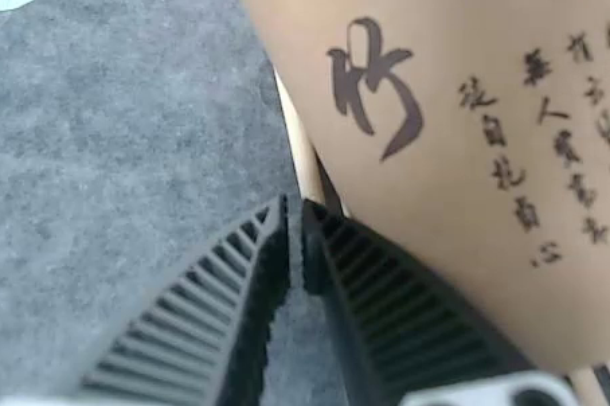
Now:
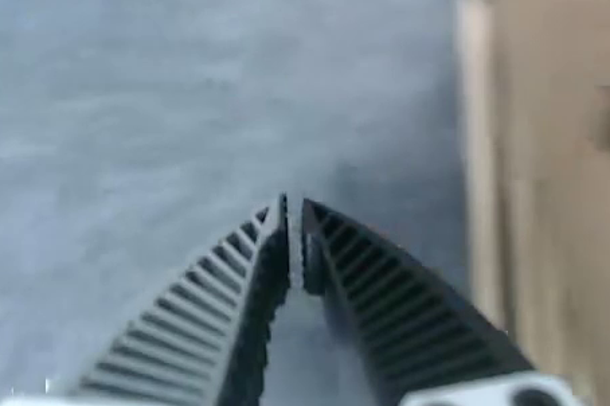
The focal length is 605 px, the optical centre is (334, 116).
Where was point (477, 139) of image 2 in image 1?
[286, 125]
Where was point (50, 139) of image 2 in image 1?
out of view
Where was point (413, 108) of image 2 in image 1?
[218, 112]
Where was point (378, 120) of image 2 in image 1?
[186, 133]
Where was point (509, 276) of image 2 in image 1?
hidden
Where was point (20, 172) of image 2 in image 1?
out of view
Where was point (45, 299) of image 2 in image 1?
out of view
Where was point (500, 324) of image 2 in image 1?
hidden
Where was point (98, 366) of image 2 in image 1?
on the gripper
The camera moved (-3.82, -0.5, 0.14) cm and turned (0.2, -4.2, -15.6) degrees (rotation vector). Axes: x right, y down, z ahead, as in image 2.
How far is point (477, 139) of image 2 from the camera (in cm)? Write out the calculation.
In image 1: (286, 125)
Lens distortion: small
Corrected for the turn = (286, 125) rotated by (-0.2, 4.2, 15.6) degrees = (329, 120)
Shift in x = 329 - 477 = -148 px
Pixels from centre = 329 - 334 = -5 px
Depth = (focal length × move right - pixels from centre × move ahead) / shift = (605 × (-3.82) - (-5) × 0.14) / (-148) = (-2311.1 - (-0.7)) / (-148) = -2310.4 / (-148) = 15.6 cm
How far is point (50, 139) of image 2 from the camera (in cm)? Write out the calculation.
In image 1: out of view, so can't triangulate
Depth by eye ≈ 15.5 cm
